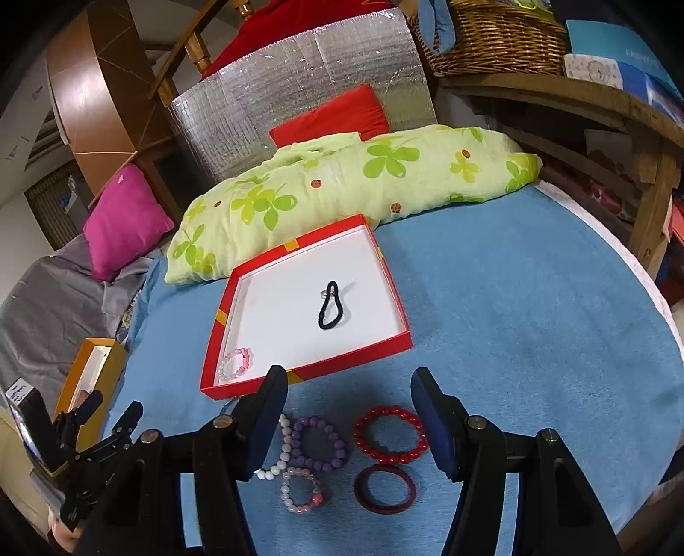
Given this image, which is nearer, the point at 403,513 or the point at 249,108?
the point at 403,513

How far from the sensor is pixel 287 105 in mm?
751

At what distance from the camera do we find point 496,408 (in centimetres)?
18.3

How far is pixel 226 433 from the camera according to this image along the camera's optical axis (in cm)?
6.8

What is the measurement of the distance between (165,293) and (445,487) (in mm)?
700

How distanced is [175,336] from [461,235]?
0.535m

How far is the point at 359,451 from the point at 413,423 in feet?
0.171

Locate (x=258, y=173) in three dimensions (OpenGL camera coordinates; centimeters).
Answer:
(-24.8, 35.9, -65.6)

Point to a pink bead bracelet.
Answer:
(236, 364)

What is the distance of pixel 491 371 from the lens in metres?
0.209

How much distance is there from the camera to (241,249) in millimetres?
458

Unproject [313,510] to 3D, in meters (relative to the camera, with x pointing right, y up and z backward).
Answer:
(-0.028, -0.178, -0.169)

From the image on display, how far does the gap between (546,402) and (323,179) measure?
441mm

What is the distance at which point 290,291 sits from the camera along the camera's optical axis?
1.259 ft

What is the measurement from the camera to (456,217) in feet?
1.278

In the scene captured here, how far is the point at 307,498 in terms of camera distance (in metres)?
0.177

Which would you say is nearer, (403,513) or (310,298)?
(403,513)

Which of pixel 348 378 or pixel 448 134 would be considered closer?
pixel 348 378
